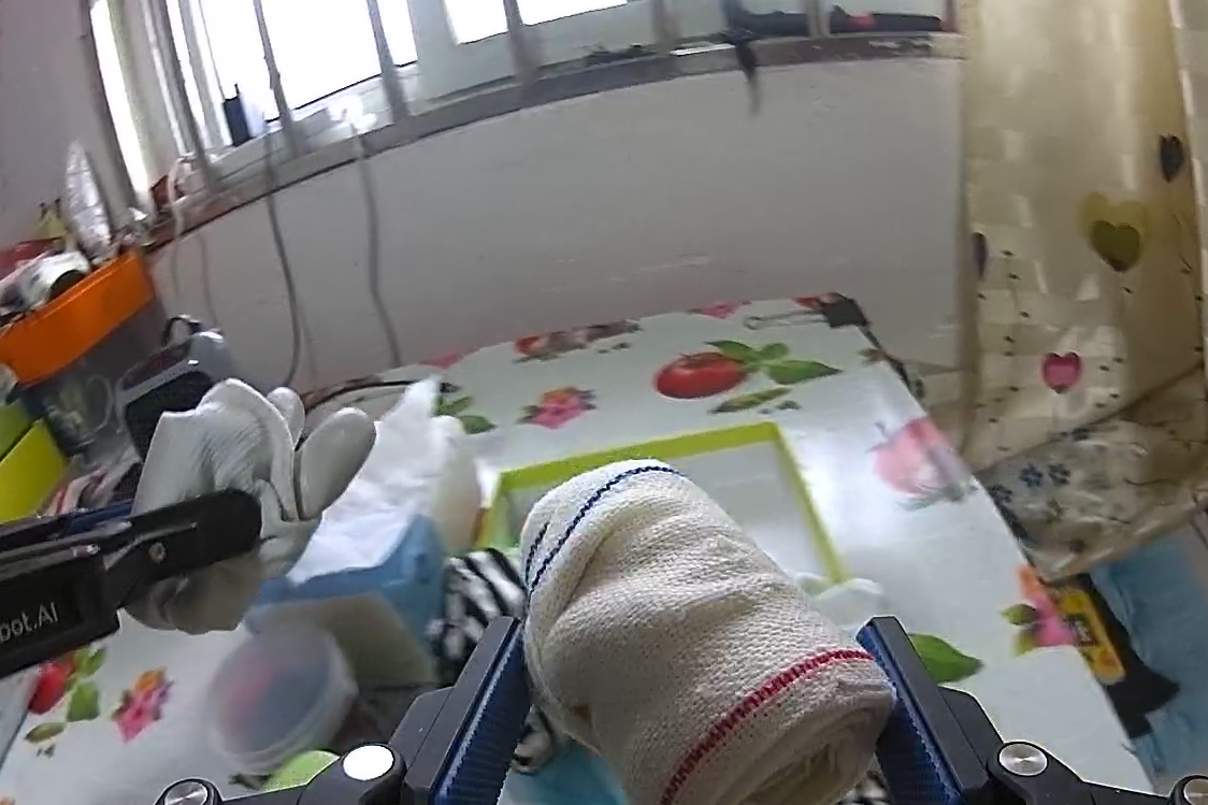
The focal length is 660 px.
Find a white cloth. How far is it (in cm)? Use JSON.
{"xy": [731, 709], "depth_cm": 8.5}
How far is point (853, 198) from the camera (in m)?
0.592
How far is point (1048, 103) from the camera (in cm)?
44.1
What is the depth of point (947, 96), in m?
0.526
